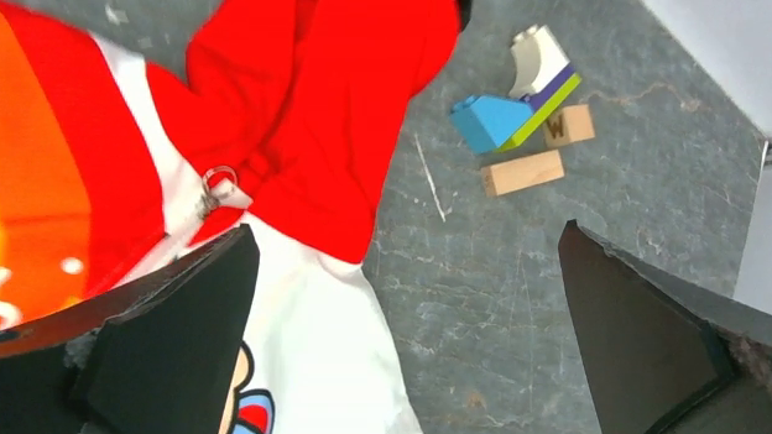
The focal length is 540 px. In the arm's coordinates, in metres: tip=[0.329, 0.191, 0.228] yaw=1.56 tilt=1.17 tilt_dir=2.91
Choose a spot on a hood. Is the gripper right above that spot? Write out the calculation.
Hood: pixel (325, 40)
Spot straight below the gripper: (252, 272)
Error right in the image ≈ 0.026 m
Error up in the image ≈ 0.144 m
Image right, in the arm's axes = (cos(yaw), sin(yaw)) = (cos(1.56), sin(1.56)) = (0.011, 1.000)
Image up, in the arm's axes = (-sin(yaw), cos(yaw)) = (-1.000, 0.011)
Move = error right * image right + error up * image up = 0.026 * (0.011, 1.000) + 0.144 * (-1.000, 0.011) = (-0.144, 0.028) m
Target = tip + move = (0.329, 0.191) + (-0.144, 0.028) = (0.185, 0.219) m
Length of the move = sqrt((-0.144)^2 + 0.028^2) = 0.147 m
Lined up (within 0.02 m)? 0.147 >= 0.02, so no
